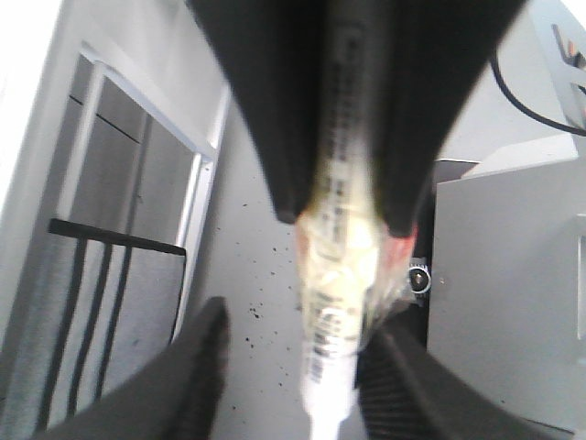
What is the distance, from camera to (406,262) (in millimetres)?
102

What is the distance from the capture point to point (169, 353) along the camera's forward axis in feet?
0.27

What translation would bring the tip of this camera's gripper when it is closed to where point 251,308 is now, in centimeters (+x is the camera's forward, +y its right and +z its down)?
(90.9, -9.5, 20.9)

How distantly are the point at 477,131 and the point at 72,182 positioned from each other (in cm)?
91.3

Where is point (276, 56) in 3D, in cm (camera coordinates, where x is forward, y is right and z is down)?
(6.5, -0.2, -2.1)

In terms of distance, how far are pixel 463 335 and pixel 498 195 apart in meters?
0.22

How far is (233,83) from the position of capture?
0.07m

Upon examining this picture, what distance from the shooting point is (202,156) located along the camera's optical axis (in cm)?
64.9

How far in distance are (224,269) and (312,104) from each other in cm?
100.0

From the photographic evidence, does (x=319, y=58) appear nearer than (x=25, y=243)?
Yes

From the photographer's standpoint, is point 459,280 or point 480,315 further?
point 459,280

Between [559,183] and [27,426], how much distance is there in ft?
1.91

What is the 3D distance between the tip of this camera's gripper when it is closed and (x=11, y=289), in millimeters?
263

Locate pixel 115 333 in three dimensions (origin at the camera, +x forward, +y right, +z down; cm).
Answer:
(45.4, -17.7, 13.1)

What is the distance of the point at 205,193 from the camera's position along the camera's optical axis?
26.32 inches

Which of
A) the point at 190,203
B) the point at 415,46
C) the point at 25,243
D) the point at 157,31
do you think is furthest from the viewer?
the point at 190,203

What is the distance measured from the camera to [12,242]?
27.0 cm

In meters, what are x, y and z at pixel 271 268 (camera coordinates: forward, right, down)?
(1.039, -0.051, 0.153)

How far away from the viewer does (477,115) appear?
3.445ft

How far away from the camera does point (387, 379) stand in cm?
8.7

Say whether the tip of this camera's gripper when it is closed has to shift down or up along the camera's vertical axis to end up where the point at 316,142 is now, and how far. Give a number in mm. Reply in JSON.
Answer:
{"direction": "up", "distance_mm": 44}

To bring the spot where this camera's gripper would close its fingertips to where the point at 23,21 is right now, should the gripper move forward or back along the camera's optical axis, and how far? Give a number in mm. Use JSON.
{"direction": "forward", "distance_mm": 141}

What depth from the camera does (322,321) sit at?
99 millimetres

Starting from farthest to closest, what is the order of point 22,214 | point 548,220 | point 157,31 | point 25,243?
point 548,220 → point 157,31 → point 25,243 → point 22,214

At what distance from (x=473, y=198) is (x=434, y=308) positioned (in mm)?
212

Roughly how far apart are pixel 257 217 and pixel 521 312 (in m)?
0.63

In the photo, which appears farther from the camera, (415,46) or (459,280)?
(459,280)
